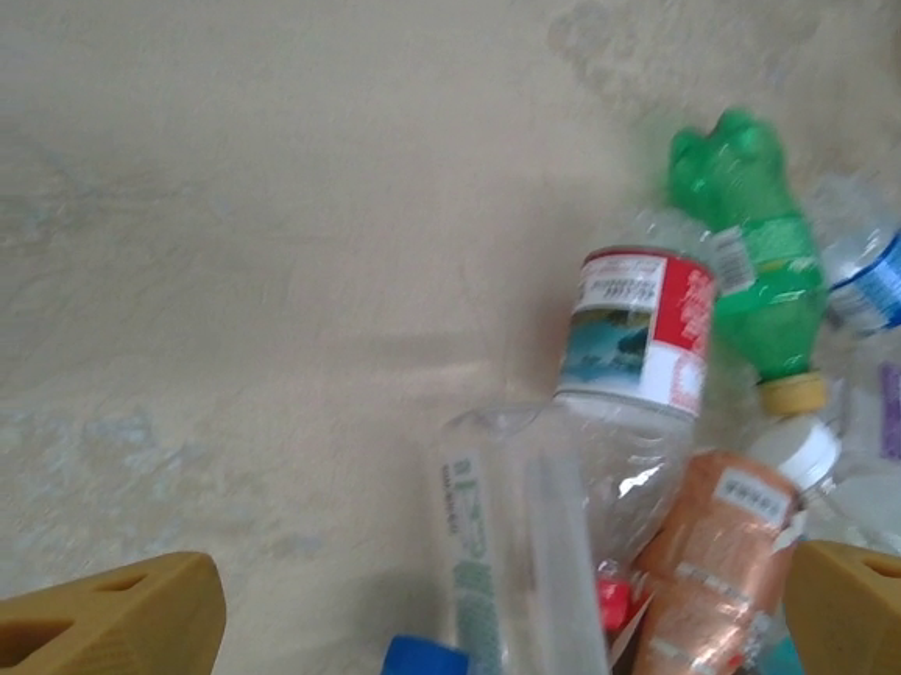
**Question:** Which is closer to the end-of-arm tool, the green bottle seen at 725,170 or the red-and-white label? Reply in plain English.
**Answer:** Between the red-and-white label and the green bottle seen at 725,170, the end-of-arm tool is nearest to the red-and-white label.

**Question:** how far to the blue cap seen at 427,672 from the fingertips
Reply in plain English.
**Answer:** Distance from the fingertips to the blue cap seen at 427,672: 14.0cm.

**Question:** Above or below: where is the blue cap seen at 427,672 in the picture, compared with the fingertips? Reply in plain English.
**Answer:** The blue cap seen at 427,672 appears below the fingertips in the picture.

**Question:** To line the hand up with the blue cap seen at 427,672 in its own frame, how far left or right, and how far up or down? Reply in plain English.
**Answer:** The sideways and vertical offset from the gripper's axis to the blue cap seen at 427,672 is 2.4cm to the left and 11.9cm down.

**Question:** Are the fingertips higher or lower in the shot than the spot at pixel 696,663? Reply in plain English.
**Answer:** In the shot, the fingertips appear higher than the spot at pixel 696,663.

